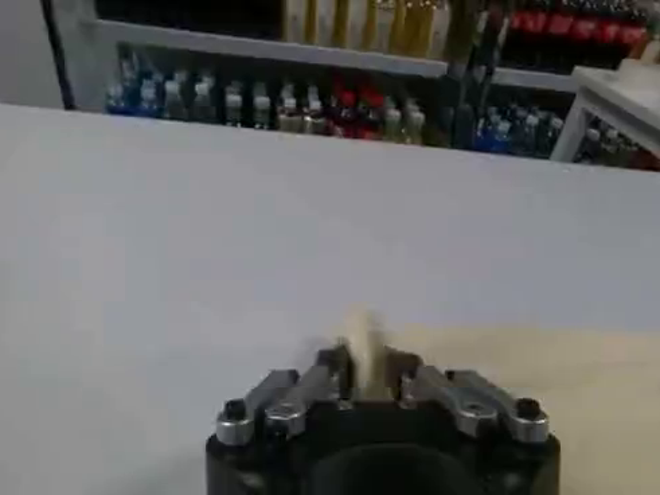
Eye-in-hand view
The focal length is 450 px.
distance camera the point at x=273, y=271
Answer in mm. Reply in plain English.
The point at x=273, y=271 sits 283 millimetres from the camera.

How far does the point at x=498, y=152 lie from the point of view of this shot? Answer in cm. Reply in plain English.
The distance from the camera to the point at x=498, y=152 is 131.0 centimetres.

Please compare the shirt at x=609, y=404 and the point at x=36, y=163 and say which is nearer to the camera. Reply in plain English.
Between the shirt at x=609, y=404 and the point at x=36, y=163, the one that comes first in depth is the shirt at x=609, y=404.

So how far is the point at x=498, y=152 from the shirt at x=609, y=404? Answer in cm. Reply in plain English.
The real-world distance between the point at x=498, y=152 and the shirt at x=609, y=404 is approximately 119.4 centimetres.

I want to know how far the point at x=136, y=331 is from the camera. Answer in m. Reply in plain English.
In camera coordinates, the point at x=136, y=331 has a depth of 0.230 metres.

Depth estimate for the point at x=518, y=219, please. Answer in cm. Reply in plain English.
Looking through the camera, the point at x=518, y=219 is about 38.1 centimetres away.

